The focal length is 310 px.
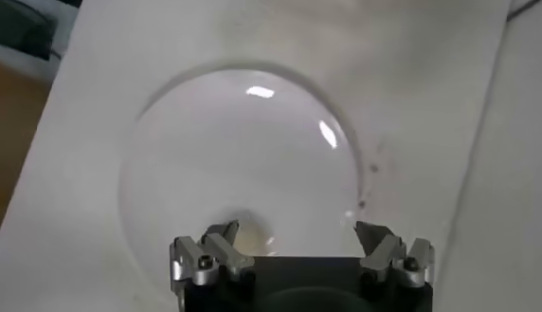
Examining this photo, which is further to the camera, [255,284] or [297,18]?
[297,18]

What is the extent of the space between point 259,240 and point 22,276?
0.29 meters

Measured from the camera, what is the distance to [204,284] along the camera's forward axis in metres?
0.14

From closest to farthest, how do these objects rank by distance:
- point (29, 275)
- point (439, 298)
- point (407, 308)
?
point (407, 308), point (29, 275), point (439, 298)

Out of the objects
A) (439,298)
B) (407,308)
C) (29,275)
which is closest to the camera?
(407,308)

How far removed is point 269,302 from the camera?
13.1 cm

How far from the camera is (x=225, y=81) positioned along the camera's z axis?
414mm

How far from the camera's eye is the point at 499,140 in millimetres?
462

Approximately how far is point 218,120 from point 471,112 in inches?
15.17

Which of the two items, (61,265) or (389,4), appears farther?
(389,4)

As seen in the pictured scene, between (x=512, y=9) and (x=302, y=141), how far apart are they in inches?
16.01

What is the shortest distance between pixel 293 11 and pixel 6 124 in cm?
106.2

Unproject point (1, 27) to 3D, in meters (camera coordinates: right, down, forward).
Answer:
(-0.735, -0.349, 0.870)

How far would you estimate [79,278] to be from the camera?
1.318ft

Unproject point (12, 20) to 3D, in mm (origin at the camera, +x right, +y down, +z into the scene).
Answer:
(-706, -371, 870)

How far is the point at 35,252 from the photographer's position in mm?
396

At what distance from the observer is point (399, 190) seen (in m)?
0.45

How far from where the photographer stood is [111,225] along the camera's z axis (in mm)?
406

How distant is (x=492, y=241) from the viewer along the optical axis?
458 millimetres

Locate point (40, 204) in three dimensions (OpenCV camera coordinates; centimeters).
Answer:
(-28.8, 6.0, 39.7)

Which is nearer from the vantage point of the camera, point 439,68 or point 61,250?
point 61,250

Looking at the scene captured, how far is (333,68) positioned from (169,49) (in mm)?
227

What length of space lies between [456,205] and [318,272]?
0.41m
